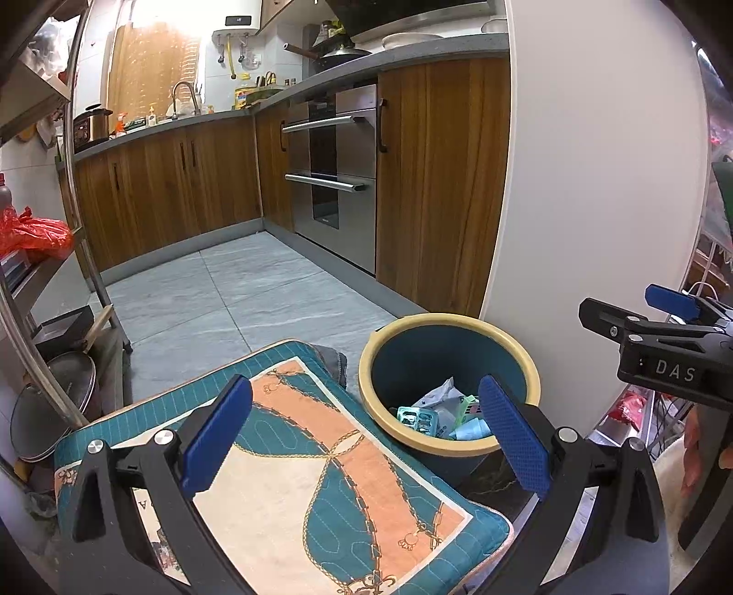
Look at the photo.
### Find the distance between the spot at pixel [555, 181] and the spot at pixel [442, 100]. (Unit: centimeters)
~33.8 centimeters

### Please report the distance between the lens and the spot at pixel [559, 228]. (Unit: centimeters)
~32.1 centimeters

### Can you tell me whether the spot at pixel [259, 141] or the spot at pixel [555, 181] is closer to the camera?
the spot at pixel [555, 181]

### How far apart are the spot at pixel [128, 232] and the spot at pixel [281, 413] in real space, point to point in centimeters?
~151.1 centimeters

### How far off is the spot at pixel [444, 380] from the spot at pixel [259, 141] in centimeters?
~152.1 centimeters

